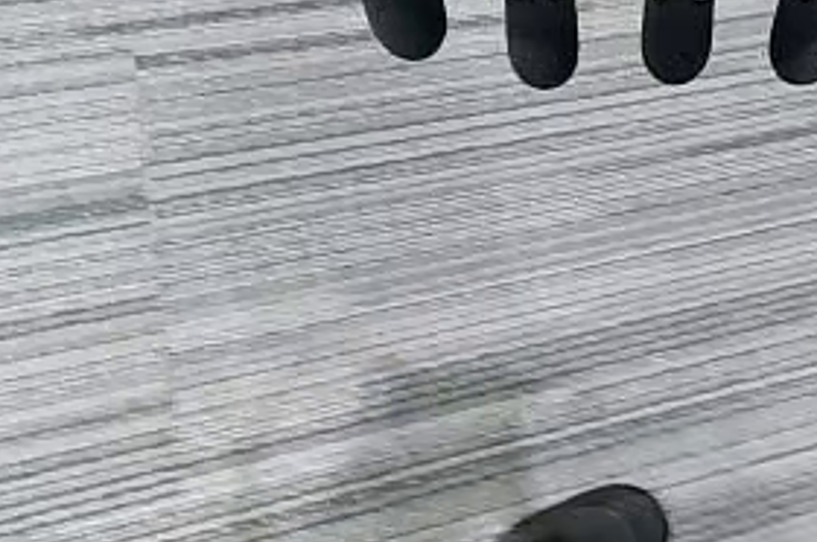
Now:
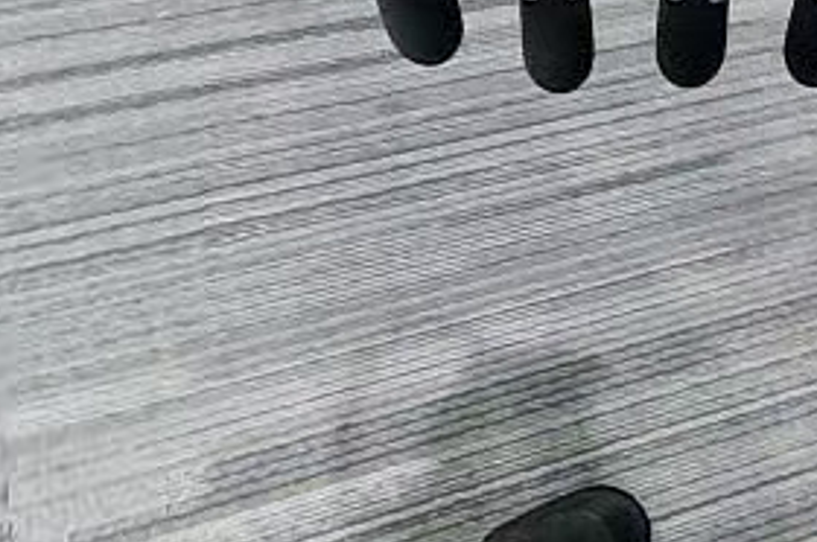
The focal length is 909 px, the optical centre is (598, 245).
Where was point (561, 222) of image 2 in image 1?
[682, 178]
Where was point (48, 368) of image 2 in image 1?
[208, 286]
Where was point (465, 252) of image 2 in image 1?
[593, 200]
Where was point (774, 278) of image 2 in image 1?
out of view
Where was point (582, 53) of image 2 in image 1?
on the gripper
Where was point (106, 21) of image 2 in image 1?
out of view
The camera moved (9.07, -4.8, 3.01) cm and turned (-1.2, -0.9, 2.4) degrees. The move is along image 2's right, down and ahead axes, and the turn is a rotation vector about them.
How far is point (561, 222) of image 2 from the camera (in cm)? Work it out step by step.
Match in image 1: (682, 178)
Lens distortion: small
Corrected for the turn = (682, 178) rotated by (1.2, 0.9, -2.4) degrees = (693, 155)
Shift in x = 693 − 561 = 132 px
Pixels from centre = 693 − 598 = 95 px
Depth = (focal length × move right − pixels from centre × move ahead) / shift = (909 × 9.07 − 95 × 3.01) / 132 = (8244.63 − 285.95) / 132 = 7958.68 / 132 = 60.3 cm
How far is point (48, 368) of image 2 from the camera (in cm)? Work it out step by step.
Match in image 1: (208, 286)
Lens distortion: small
Corrected for the turn = (208, 286) rotated by (1.2, 0.9, -2.4) degrees = (227, 283)
Shift in x = 227 − 48 = 179 px
Pixels from centre = 227 − 598 = -371 px
Depth = (focal length × move right − pixels from centre × move ahead) / shift = (909 × 9.07 − (-371) × 3.01) / 179 = (8244.63 − (-1116.71)) / 179 = 9361.34 / 179 = 52.3 cm
